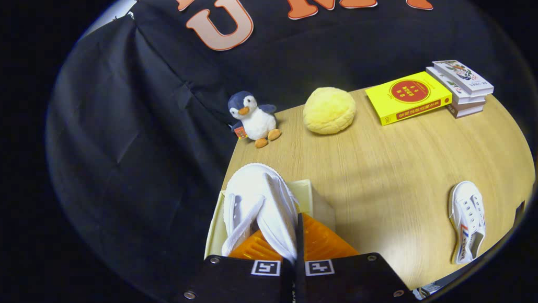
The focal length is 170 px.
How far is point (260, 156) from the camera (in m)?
0.586
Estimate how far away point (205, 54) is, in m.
0.620
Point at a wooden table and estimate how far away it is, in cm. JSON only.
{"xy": [396, 175], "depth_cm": 34.7}
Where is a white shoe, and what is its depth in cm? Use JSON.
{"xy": [261, 209], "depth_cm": 11.7}
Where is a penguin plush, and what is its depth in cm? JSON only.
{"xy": [254, 118], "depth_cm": 55.7}
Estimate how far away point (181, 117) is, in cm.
76.7
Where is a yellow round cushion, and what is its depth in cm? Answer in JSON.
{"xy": [329, 111], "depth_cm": 45.1}
